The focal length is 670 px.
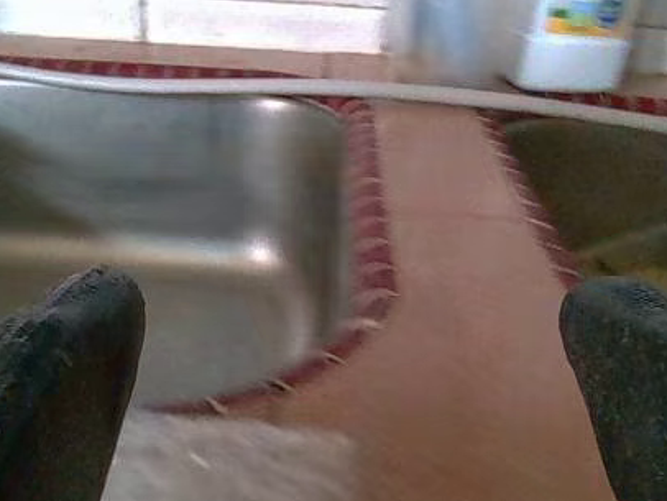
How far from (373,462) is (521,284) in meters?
0.11

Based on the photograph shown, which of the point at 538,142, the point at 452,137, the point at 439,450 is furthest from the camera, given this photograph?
the point at 538,142

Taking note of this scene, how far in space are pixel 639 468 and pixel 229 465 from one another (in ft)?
0.29

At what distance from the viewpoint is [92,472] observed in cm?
8.0

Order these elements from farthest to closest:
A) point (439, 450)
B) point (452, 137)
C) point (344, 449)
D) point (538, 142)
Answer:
point (538, 142)
point (452, 137)
point (439, 450)
point (344, 449)

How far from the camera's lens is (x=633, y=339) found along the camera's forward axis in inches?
3.35

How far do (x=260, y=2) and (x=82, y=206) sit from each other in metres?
0.21

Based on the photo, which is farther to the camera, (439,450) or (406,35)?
(406,35)

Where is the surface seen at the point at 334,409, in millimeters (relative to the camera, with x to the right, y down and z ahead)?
(0, 44, 184)

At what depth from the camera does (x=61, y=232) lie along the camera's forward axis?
0.51 m

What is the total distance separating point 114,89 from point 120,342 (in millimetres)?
401

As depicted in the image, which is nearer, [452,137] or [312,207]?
[452,137]

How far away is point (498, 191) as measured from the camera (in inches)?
12.78

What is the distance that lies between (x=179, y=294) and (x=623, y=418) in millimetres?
438

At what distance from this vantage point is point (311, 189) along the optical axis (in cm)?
44.8

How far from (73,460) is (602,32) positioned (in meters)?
0.46

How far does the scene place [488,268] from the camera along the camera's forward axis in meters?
0.26

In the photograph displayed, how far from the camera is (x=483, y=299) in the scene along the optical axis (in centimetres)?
24.0

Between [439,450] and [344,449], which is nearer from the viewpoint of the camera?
[344,449]

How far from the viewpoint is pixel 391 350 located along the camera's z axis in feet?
0.69

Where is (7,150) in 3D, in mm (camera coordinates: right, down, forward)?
(-241, -74, 481)

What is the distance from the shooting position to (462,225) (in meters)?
0.29

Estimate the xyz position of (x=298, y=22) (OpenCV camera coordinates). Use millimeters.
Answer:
(-28, -178, 523)
